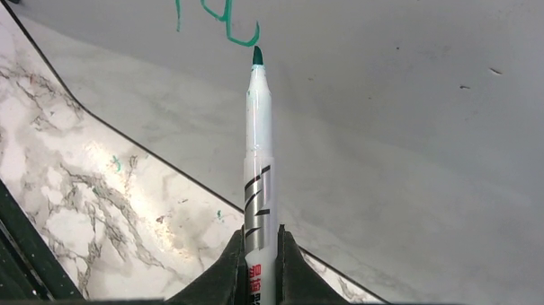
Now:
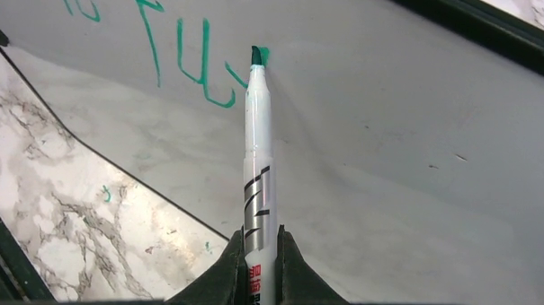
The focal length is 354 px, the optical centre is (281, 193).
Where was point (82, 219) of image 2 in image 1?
[91, 189]
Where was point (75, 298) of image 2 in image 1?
[85, 268]
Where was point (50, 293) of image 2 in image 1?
[59, 264]
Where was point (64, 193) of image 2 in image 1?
[73, 164]
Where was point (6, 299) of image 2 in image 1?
[14, 270]
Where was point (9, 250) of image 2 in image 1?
[16, 222]
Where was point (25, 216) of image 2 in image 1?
[33, 187]
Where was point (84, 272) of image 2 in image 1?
[93, 242]
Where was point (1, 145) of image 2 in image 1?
[8, 117]
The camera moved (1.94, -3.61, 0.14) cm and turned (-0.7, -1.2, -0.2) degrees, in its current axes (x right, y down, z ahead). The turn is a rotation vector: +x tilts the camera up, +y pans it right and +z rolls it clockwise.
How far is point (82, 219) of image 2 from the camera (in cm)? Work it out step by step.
Same point in image 1: (91, 189)
Lens distortion: small
With the camera's turn undone = (91, 189) rotated by (0.7, 1.2, 0.2) degrees = (100, 184)
Disparity in y = 184 - 219 = -35 px
Pixels from centre = 184 - 193 = -9 px
Depth = (focal length · move down - pixels from centre · move ahead) / disparity = (354 · (-3.61) - (-9) · 0.14) / (-35) = (-1277.94 - (-1.26)) / (-35) = -1276.68 / (-35) = 36.5 cm
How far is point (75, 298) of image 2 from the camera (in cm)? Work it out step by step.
Same point in image 1: (85, 268)
Lens distortion: small
With the camera's turn undone = (85, 268) rotated by (0.7, 1.2, 0.2) degrees = (95, 262)
Disparity in y = 262 - 298 = -36 px
Pixels from centre = 262 - 193 = 69 px
Depth = (focal length · move down - pixels from centre · move ahead) / disparity = (354 · (-3.61) - 69 · 0.14) / (-36) = (-1277.94 - 9.66) / (-36) = -1287.6 / (-36) = 35.8 cm
